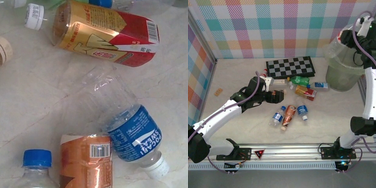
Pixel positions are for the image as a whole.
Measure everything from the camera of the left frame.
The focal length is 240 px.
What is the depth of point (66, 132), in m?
0.305
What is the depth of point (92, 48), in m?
0.312
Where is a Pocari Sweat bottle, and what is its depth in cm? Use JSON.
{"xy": [132, 131], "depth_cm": 27.8}
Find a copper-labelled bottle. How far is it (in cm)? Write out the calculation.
Pixel: (85, 182)
Endpoints: (59, 183), (112, 183)
Apparent size = 112 - 59 = 53 px
Real size ≈ 5.5 cm
Depth = focal length * real size / apparent size = 240 * 5.5 / 53 = 24.9 cm
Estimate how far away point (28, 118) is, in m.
0.290
